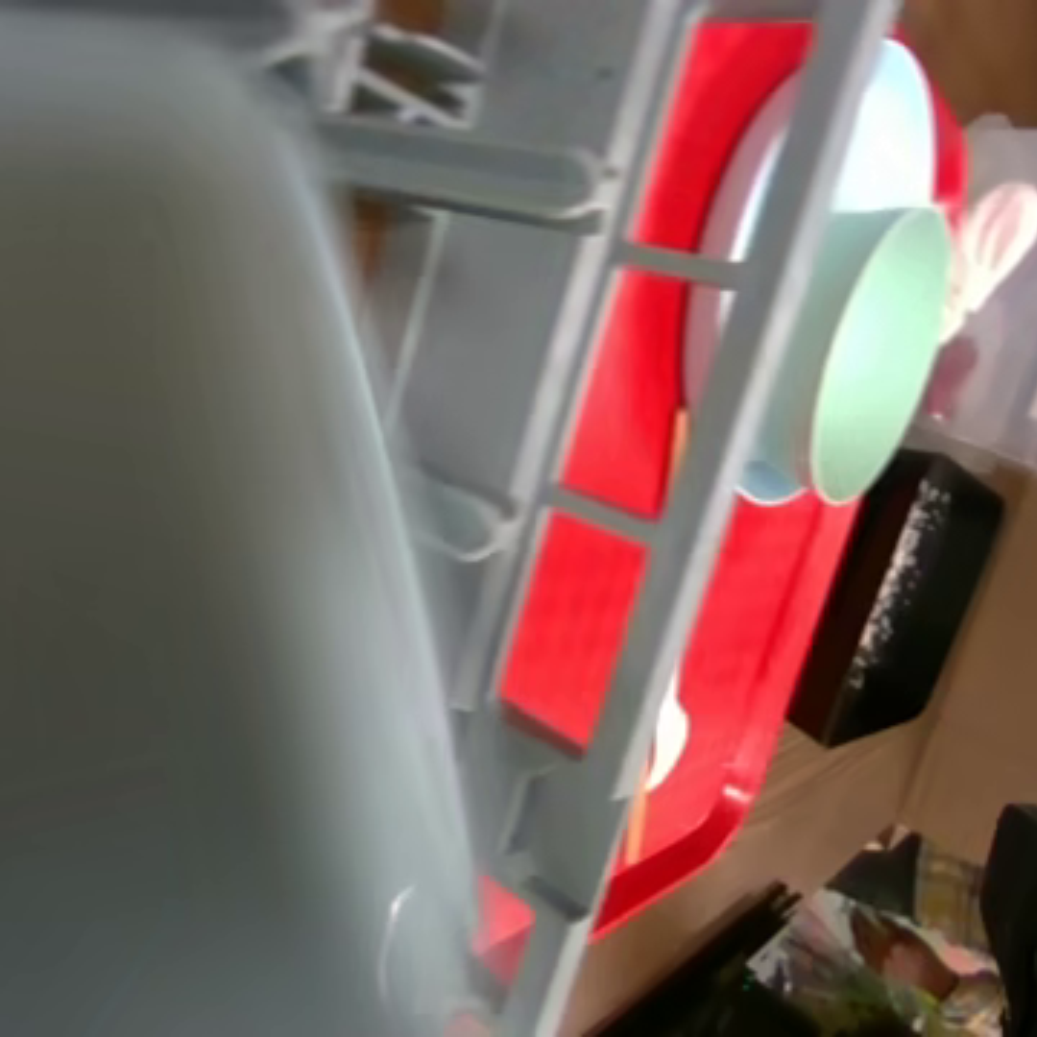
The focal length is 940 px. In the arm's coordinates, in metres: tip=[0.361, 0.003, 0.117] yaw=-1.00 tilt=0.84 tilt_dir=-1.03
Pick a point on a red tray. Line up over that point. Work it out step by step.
Red tray: pixel (782, 545)
Where the gripper would land: (10, 479)
Error right in the image ≈ 0.348 m
Error up in the image ≈ -0.159 m
Image right, in the arm's axes = (cos(yaw), sin(yaw)) = (cos(-1.00), sin(-1.00)) = (0.540, -0.841)
Image up, in the arm's axes = (-sin(yaw), cos(yaw)) = (0.841, 0.540)
Move = error right * image right + error up * image up = 0.348 * (0.540, -0.841) + (-0.159) * (0.841, 0.540) = (0.054, -0.379) m
Target = tip + move = (0.361, 0.003) + (0.054, -0.379) = (0.415, -0.376) m
Length of the move = sqrt(0.054^2 + (-0.379)^2) = 0.383 m
Lined up before the move (within 0.02 m)? 0.383 >= 0.02, so no
